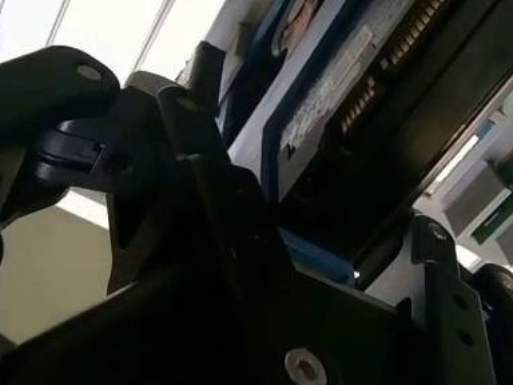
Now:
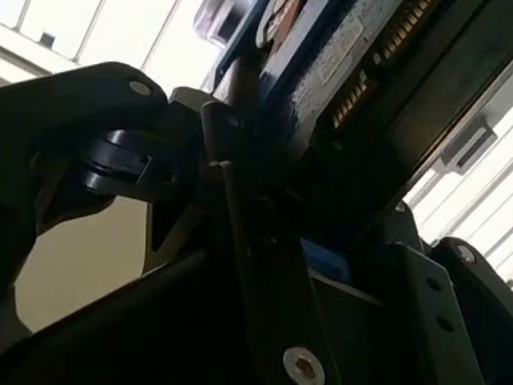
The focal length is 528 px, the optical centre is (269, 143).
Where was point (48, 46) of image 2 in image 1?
out of view
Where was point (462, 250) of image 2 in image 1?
on the gripper
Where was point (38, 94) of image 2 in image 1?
on the gripper
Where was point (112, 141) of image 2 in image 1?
moved
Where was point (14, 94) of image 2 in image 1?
on the gripper
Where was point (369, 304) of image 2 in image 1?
on the gripper
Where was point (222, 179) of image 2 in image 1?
on the gripper
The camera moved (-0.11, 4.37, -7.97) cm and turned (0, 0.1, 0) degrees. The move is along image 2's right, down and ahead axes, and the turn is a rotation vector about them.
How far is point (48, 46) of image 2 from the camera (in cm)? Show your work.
In image 1: out of view, so can't triangulate
Depth ≈ 34.0 cm
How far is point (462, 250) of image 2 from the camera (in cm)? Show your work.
In image 1: it moves with the camera, so can't triangulate
Depth ≈ 11.5 cm
